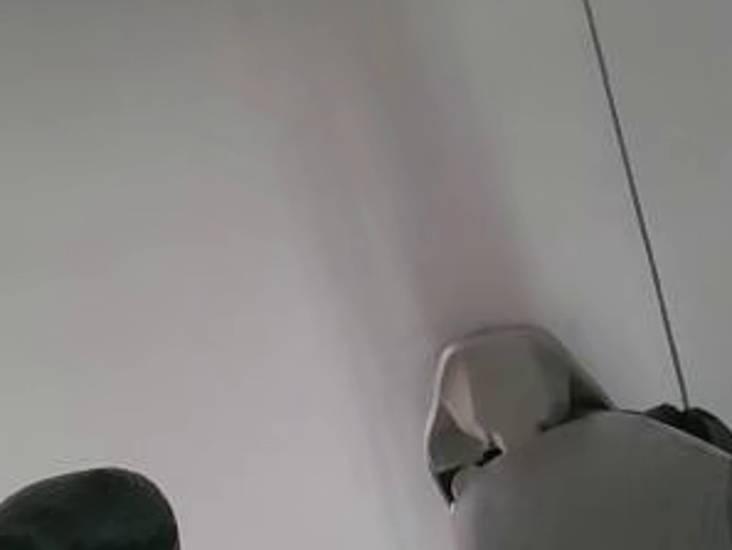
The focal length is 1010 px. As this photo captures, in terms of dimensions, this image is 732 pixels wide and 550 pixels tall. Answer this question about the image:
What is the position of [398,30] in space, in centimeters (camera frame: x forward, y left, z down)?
(60.6, -1.9, -14.4)

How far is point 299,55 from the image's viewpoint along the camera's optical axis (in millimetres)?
614

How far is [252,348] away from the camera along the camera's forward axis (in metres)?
0.63

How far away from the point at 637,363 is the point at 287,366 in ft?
0.70

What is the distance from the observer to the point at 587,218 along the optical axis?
0.60m

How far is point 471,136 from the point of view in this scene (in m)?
0.60

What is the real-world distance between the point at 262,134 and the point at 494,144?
0.14 metres

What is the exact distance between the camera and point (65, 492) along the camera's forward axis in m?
0.09

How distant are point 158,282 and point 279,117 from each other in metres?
0.13

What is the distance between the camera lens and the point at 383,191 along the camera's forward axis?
2.010 ft

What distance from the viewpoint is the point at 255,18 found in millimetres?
616

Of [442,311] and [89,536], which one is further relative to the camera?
[442,311]

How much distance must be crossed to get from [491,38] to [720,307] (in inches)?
8.22

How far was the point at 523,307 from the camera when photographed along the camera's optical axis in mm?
608

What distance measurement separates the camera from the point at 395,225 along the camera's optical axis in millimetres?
613

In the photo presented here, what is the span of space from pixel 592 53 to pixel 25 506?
1.831 feet

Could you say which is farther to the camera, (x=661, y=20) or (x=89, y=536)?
(x=661, y=20)

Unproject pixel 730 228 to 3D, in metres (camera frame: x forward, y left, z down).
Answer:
(0.593, -0.214, -0.027)

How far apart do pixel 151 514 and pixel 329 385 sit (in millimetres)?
528

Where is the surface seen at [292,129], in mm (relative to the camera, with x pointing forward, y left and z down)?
(617, 45, -87)
